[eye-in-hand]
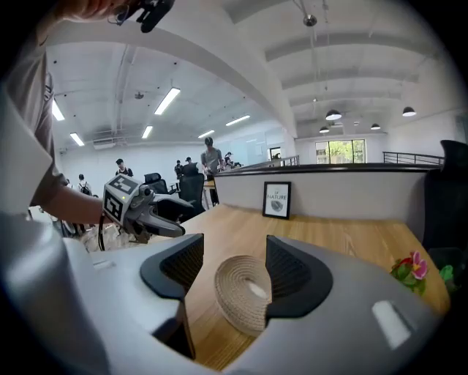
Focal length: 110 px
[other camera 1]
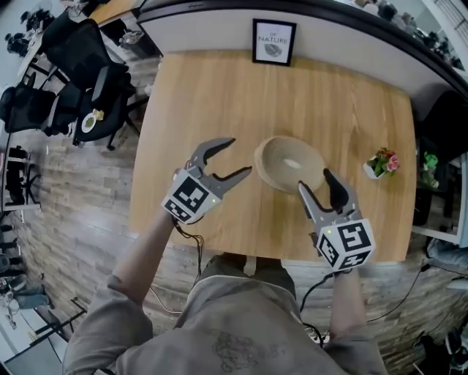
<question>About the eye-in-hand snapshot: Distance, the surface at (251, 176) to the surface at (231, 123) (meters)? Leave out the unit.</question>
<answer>4.75</answer>
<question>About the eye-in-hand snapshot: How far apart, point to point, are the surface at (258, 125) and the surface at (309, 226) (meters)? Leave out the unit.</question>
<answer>5.61</answer>
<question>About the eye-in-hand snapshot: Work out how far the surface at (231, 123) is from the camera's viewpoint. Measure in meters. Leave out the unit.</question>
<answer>4.61</answer>
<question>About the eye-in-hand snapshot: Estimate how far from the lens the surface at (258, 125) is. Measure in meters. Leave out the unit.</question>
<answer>5.04</answer>
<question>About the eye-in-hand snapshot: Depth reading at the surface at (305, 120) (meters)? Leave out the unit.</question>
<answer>5.37</answer>
